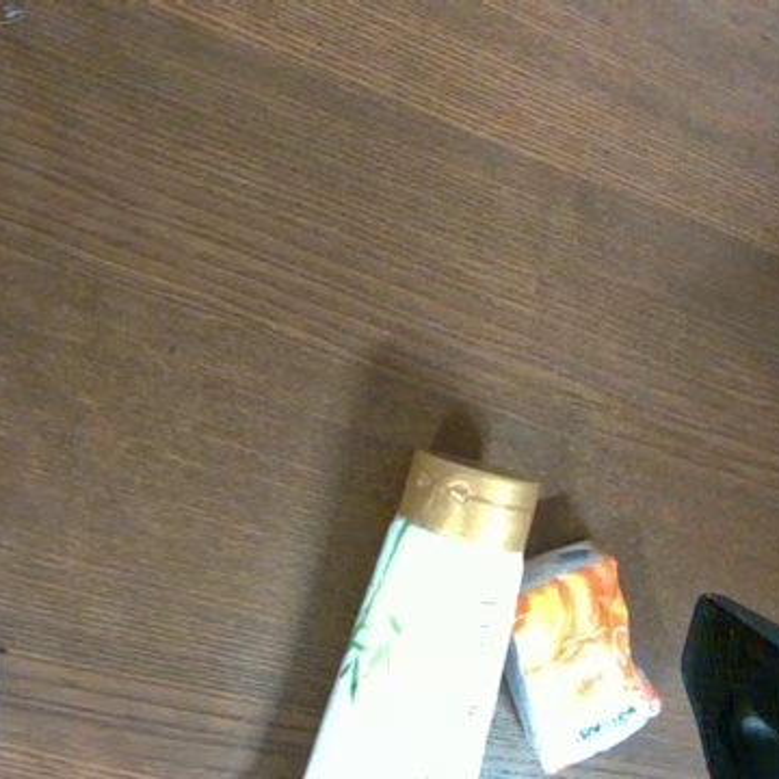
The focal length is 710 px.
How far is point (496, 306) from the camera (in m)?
0.288
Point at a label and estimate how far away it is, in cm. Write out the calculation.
Location: (412, 704)
Opposite edges: (349, 646), (497, 690)
Size in pixels = √((497 − 349)² + (690 − 646)²) = 154 px
True size ≈ 5.4 cm
Depth = focal length × true size / size in pixels = 710 × 5.4 / 154 = 24.9 cm
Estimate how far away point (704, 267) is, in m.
0.304
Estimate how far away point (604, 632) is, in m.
0.270
